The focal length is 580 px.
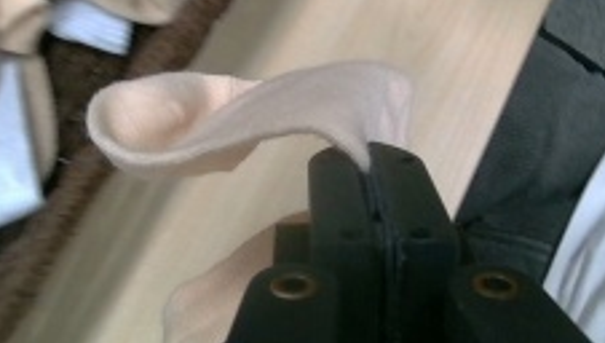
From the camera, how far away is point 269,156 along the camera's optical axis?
30.4 cm

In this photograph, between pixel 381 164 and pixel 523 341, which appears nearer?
pixel 523 341

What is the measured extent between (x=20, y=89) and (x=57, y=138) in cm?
2.7

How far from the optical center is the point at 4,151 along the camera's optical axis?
0.802ft

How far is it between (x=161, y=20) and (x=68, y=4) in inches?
1.66

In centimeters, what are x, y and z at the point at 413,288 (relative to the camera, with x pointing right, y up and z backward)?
(1.5, -1.6, -8.1)

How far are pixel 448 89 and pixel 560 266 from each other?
16.0 cm

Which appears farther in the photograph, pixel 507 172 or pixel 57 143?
pixel 507 172

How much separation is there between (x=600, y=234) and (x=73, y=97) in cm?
34.5

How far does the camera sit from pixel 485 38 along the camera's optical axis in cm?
35.2

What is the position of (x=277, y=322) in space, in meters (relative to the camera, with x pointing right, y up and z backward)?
(-0.003, -0.017, -0.066)

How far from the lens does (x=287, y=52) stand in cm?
31.2

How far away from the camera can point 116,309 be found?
10.82 inches

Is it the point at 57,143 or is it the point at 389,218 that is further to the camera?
the point at 57,143

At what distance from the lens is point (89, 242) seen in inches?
10.77

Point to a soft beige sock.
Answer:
[250, 116]

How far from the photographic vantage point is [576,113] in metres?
0.433

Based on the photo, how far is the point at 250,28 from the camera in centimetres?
30.7
